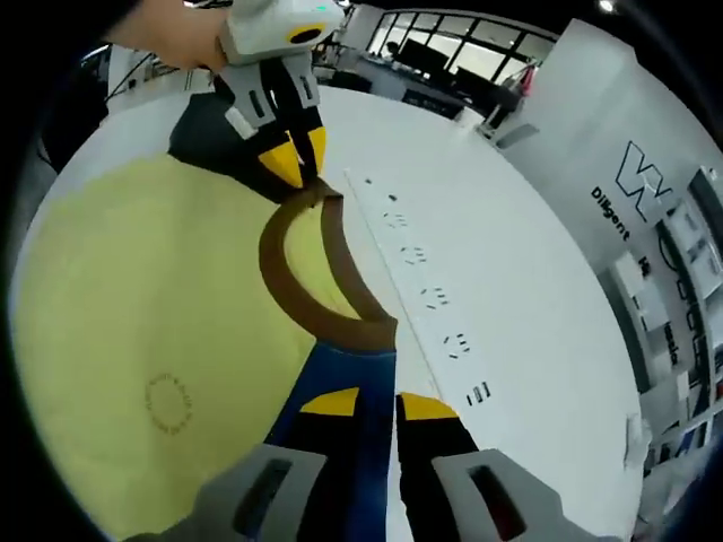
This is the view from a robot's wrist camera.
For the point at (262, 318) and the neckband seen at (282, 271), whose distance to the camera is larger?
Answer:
The neckband seen at (282, 271).
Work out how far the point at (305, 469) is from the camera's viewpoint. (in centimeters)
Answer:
4.9 cm.
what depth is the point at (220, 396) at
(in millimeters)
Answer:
94 mm.
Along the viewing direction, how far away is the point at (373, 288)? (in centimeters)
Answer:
16.8 cm.
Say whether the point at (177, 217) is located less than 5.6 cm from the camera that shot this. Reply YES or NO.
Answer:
NO.
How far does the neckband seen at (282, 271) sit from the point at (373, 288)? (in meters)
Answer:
0.063 m.
